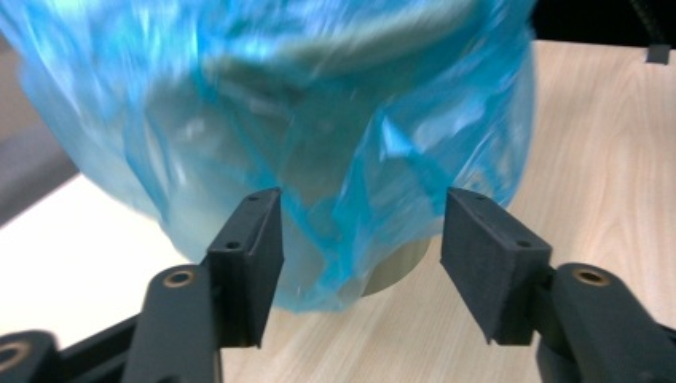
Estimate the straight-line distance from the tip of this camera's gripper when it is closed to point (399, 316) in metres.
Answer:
0.156

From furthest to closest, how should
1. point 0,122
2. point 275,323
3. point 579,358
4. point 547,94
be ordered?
1. point 0,122
2. point 547,94
3. point 275,323
4. point 579,358

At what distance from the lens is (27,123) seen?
130.0cm

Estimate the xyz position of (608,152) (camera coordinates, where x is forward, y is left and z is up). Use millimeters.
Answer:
(322, -254, 37)

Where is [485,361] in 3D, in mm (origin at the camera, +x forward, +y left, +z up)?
(215, -92, -106)

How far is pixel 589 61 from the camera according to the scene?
433 mm

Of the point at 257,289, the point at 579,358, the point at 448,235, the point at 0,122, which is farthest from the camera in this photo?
the point at 0,122

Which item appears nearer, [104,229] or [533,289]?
[533,289]

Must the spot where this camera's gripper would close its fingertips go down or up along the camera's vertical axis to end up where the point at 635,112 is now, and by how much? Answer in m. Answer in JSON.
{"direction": "up", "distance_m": 0.090}

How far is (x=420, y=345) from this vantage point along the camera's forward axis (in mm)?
227

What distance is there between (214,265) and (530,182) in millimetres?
312

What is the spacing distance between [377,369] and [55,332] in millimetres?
258

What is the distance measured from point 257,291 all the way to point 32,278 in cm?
36.5

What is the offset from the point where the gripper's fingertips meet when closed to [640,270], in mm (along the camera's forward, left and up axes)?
(127, -203, -48)

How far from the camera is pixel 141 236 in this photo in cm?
33.4

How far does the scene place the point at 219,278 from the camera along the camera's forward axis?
0.071 meters

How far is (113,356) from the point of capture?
0.064 meters

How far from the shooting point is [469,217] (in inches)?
3.45

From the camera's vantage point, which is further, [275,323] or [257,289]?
[275,323]

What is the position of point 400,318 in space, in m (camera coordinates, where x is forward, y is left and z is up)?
(0.242, -0.044, -0.088)

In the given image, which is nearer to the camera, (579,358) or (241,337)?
(579,358)

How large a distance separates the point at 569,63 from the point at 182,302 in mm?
529

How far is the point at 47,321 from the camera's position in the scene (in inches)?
11.17

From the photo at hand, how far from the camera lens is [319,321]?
0.250 m

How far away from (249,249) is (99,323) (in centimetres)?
28.2

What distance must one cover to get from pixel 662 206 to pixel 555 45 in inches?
11.54

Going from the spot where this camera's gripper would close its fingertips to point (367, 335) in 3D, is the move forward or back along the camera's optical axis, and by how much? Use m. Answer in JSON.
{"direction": "forward", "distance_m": 0.124}
